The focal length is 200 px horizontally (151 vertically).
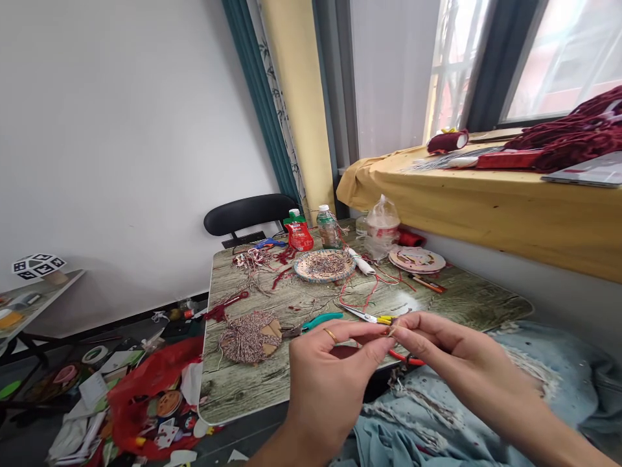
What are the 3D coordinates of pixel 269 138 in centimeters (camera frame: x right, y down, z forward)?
(-18.5, -54.7, 86.8)

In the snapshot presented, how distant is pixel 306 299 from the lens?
0.55 meters

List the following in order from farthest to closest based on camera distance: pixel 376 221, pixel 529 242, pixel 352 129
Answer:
pixel 352 129
pixel 376 221
pixel 529 242

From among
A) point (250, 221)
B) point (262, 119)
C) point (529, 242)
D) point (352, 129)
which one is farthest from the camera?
point (250, 221)

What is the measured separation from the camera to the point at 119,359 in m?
1.00

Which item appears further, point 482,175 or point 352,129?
point 352,129

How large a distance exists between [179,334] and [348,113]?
1.58 meters

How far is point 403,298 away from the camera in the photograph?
0.53m

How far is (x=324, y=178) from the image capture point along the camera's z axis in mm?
849

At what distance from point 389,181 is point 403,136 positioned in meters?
0.33

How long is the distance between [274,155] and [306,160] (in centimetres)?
22.6

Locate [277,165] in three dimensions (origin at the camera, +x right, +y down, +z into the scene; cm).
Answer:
(-15.9, -42.2, 94.6)

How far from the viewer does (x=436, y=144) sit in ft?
2.40

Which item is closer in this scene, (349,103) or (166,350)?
(349,103)

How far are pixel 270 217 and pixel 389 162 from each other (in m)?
0.69

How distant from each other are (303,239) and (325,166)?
394 millimetres

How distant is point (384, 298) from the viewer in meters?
0.53

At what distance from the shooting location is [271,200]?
40.78 inches

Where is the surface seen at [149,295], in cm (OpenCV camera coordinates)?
(-116.7, 59.4, 131.8)

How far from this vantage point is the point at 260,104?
0.77m

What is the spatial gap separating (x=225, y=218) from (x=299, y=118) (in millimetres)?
629

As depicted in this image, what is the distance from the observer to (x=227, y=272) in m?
0.70

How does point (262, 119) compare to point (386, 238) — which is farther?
point (262, 119)
